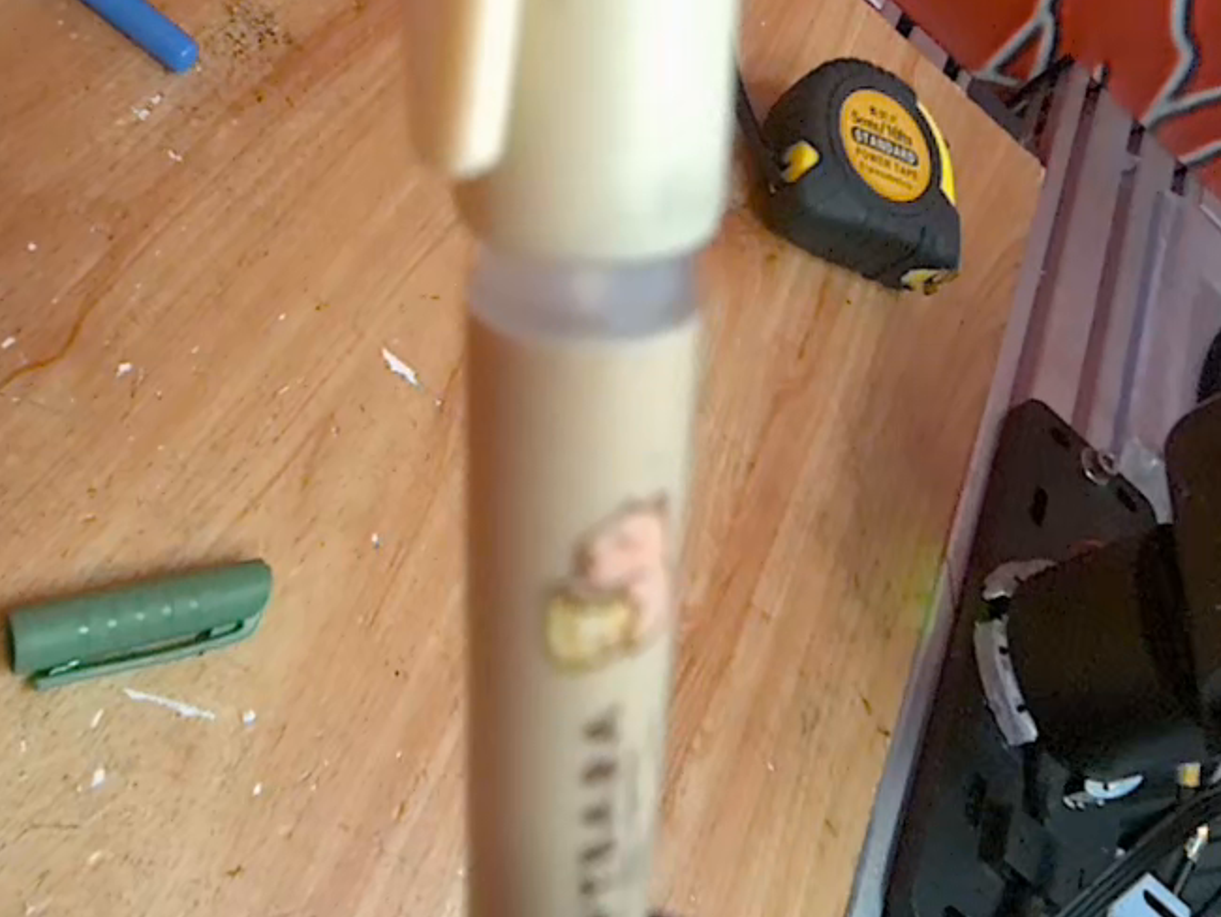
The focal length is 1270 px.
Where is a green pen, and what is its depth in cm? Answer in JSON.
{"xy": [136, 624], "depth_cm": 27.5}
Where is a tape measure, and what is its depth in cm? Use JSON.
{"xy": [850, 147], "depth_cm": 43.7}
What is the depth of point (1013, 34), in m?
0.626
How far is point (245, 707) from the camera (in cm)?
29.0
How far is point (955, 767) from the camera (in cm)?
37.5
